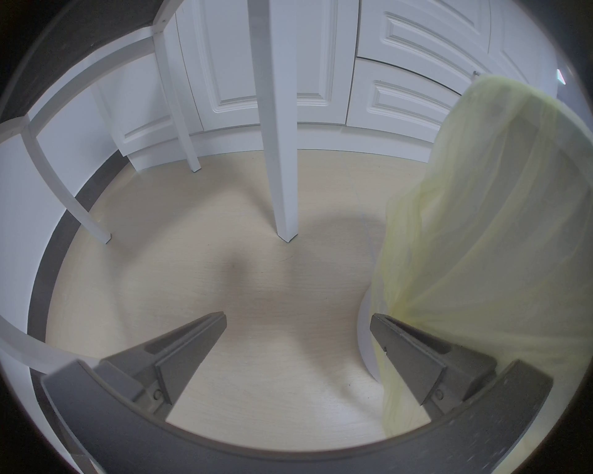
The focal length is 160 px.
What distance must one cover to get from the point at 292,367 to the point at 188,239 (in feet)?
0.899

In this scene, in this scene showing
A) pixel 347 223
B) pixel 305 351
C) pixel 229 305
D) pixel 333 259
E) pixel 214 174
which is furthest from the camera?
pixel 214 174

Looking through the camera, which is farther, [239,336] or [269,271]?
[269,271]

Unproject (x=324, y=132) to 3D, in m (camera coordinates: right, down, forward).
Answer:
(0.081, -0.298, 0.401)

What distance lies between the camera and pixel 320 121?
36.8cm

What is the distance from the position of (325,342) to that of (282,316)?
0.216 ft

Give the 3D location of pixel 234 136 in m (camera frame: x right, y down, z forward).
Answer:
(-0.182, -0.300, 0.408)

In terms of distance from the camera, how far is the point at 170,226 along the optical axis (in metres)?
0.288

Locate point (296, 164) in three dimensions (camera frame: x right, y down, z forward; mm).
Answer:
(0, -77, 159)

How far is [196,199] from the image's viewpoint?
33.3 centimetres

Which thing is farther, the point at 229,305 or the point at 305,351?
the point at 229,305

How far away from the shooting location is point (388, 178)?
14.66 inches

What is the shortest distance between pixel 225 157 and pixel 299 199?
0.998ft

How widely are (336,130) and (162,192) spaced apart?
0.518 metres

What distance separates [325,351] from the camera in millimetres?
172

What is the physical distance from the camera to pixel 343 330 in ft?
0.610

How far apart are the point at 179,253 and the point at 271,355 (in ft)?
0.760

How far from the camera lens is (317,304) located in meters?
0.207

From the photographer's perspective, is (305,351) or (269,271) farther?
(269,271)

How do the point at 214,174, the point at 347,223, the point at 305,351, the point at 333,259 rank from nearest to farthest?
the point at 305,351, the point at 333,259, the point at 347,223, the point at 214,174

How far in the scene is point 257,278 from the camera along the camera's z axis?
9.02 inches

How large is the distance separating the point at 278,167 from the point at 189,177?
0.386m

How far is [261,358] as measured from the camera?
168mm
